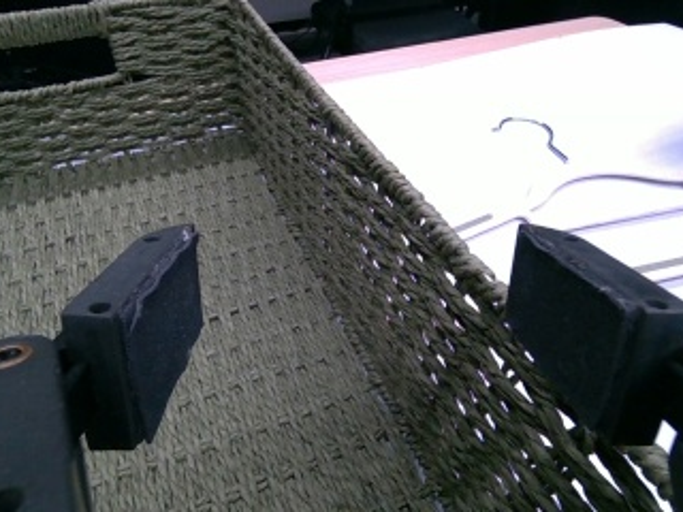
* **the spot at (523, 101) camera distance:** 477 mm.
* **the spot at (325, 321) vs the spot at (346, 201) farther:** The spot at (325, 321).
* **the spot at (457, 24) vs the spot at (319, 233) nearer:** The spot at (319, 233).
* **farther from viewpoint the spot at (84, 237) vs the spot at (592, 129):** The spot at (592, 129).
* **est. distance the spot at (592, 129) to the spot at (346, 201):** 342 mm.
